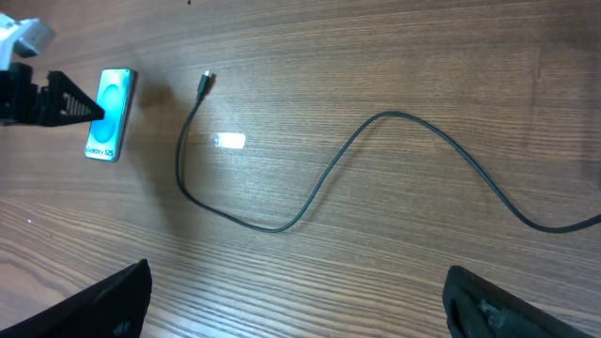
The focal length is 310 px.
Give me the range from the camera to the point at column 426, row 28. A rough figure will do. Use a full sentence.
The distance between the lens and the point at column 426, row 28 is 31 centimeters.
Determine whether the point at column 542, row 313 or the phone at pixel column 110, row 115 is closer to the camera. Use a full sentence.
When the point at column 542, row 313 and the phone at pixel column 110, row 115 are compared by distance to the camera, the closer is the point at column 542, row 313.
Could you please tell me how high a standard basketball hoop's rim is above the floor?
10 feet (about 3.05 m)
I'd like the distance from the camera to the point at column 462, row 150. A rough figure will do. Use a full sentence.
The point at column 462, row 150 sits 28 centimeters from the camera.
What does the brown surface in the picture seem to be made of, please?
Wood
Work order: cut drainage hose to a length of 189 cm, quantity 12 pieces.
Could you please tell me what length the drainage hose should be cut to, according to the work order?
189 cm
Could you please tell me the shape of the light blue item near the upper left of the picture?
Rectangular with rounded corners
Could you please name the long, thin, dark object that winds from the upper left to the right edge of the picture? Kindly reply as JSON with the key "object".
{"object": "cable"}
